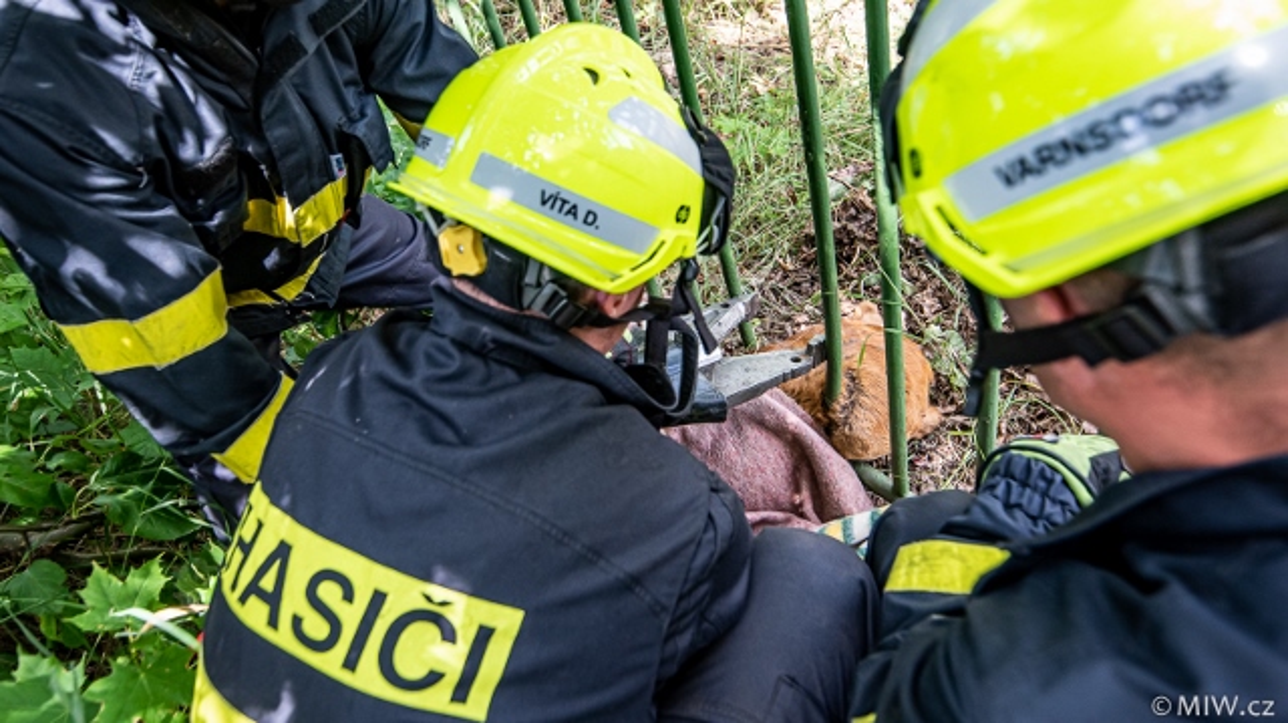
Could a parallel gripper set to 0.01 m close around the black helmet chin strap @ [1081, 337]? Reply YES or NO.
NO

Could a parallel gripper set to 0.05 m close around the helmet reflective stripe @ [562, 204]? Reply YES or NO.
YES

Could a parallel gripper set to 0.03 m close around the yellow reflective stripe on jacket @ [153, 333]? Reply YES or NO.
NO

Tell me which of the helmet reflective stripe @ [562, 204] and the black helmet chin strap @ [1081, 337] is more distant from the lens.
helmet reflective stripe

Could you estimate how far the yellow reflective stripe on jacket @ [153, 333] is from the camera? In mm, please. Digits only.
1222

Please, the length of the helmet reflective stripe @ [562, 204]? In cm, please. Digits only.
16.6

